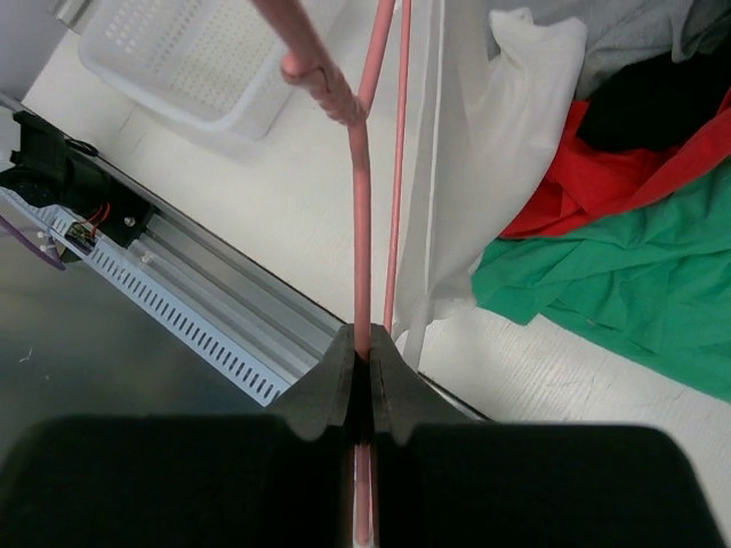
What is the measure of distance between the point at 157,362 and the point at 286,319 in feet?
0.59

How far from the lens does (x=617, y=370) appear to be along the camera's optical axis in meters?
0.43

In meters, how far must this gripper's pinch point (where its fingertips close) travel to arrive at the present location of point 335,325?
0.35

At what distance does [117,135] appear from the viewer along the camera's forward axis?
0.64 m

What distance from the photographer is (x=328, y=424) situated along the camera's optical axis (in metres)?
0.07

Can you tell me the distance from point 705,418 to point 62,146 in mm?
733

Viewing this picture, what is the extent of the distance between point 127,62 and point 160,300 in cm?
31.5

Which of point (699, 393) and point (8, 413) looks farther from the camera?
point (8, 413)

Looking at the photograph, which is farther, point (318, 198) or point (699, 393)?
point (318, 198)

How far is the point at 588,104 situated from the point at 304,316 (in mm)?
365

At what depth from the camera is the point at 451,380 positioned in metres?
0.46

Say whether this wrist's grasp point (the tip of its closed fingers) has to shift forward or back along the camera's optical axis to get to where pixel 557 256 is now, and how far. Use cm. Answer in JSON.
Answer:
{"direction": "forward", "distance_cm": 27.2}

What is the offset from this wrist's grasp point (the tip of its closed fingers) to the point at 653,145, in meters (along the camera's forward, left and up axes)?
(0.202, -0.230, 0.124)

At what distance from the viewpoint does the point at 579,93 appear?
17.38 inches

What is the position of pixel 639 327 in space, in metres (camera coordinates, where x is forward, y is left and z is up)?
(0.411, -0.253, -0.044)

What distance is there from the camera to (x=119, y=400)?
55.5 cm

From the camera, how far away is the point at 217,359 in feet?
1.74

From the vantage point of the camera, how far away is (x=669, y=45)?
0.38 metres

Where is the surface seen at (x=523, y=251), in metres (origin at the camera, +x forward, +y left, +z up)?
(0.434, -0.153, 0.027)

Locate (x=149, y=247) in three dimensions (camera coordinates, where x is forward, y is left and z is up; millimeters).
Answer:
(584, 287, 43)

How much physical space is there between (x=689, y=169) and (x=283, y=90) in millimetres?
431

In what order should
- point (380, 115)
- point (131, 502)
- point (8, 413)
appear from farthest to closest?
point (8, 413), point (380, 115), point (131, 502)

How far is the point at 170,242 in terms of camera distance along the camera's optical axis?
22.70 inches

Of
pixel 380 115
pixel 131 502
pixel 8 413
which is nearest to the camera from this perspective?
pixel 131 502

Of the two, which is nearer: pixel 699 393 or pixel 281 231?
pixel 699 393

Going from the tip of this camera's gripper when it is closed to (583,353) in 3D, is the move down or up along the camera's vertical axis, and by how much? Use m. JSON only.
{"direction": "down", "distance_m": 0.055}

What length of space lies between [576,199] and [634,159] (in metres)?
0.06
